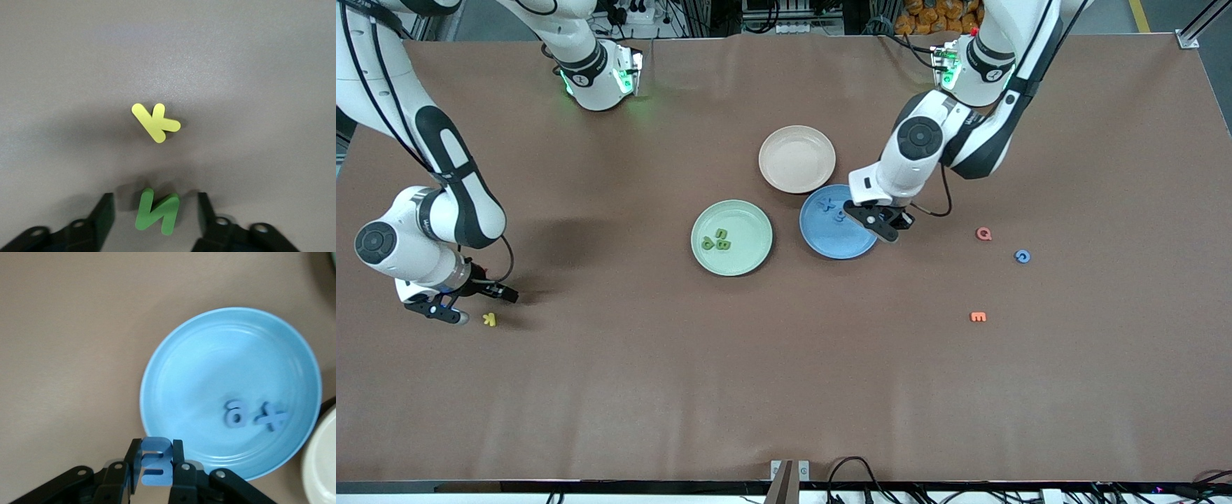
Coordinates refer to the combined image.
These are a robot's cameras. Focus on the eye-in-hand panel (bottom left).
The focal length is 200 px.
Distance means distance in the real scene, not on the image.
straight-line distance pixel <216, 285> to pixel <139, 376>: 13.3 cm.
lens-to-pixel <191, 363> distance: 23.2 cm.
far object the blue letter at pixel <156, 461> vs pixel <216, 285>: Pixel <216, 285>.
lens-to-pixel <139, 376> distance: 23.9 cm.
